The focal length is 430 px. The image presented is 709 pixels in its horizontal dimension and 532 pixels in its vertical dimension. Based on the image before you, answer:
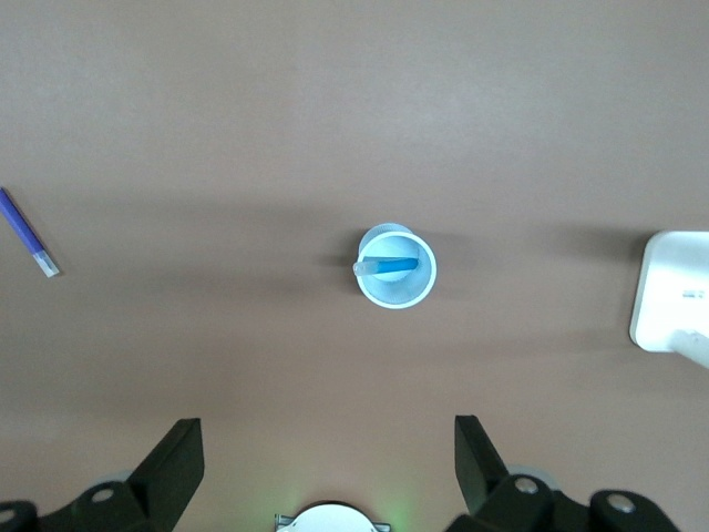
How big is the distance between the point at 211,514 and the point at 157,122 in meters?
0.605

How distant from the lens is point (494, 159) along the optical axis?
54.1cm

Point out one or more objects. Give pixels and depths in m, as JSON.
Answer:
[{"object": "blue marker", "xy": [387, 266], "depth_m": 0.562}]

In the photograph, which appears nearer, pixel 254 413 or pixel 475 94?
pixel 475 94

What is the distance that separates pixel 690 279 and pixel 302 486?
24.92 inches

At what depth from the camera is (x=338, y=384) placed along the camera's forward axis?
62.6cm

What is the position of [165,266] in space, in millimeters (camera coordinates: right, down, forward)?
(-261, -2, 582)

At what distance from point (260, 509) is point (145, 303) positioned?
1.244 feet

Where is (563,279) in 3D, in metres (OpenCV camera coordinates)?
(0.281, 0.016, 0.581)

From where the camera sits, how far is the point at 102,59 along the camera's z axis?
0.515 meters

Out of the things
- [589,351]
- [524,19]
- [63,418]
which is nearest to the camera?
[524,19]

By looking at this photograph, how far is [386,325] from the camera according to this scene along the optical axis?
0.601 meters

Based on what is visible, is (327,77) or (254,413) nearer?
(327,77)

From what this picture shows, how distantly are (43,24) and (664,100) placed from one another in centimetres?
75.3

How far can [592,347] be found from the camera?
0.606 m

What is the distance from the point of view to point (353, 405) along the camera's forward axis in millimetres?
634

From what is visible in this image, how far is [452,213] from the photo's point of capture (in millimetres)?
559

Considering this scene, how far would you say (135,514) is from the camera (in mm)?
94
